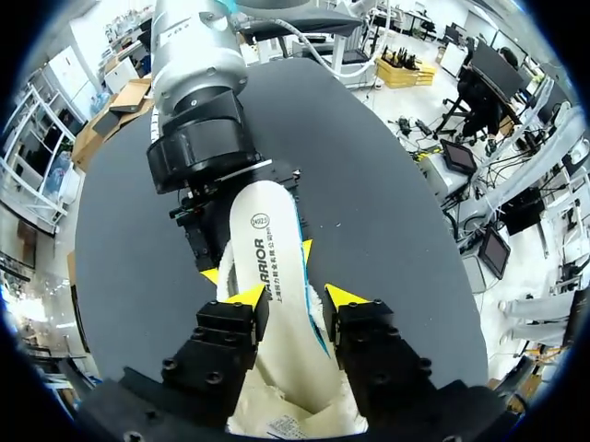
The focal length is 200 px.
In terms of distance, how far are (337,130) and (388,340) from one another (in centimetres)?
27.6

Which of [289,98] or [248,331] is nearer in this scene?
[248,331]

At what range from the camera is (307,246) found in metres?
0.18

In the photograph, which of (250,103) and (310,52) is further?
(310,52)

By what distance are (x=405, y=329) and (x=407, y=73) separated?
2261 mm

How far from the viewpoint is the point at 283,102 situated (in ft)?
0.97

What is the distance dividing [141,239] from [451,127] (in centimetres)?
230.4

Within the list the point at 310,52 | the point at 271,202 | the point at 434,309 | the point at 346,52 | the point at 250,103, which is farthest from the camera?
the point at 310,52

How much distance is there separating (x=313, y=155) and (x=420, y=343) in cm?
28.4

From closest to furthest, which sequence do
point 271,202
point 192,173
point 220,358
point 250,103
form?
point 220,358 < point 192,173 < point 271,202 < point 250,103

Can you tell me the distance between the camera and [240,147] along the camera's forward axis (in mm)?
105

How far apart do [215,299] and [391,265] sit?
0.662 feet

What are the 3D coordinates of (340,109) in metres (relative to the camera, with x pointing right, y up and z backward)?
(0.074, 0.182, -0.289)

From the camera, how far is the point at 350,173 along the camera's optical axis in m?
0.24

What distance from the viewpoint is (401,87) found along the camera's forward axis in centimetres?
154.6

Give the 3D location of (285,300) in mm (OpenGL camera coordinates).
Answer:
(-9, -64, -136)

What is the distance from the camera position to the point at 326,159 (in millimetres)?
249

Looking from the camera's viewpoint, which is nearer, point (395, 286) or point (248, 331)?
point (248, 331)

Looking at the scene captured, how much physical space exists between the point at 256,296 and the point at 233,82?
0.568 ft

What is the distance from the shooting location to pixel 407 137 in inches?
49.81

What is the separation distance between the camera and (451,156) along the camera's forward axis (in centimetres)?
75.7

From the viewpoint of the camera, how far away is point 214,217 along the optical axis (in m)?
0.19

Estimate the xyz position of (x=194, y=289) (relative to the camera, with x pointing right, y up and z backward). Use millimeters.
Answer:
(-118, -85, -192)
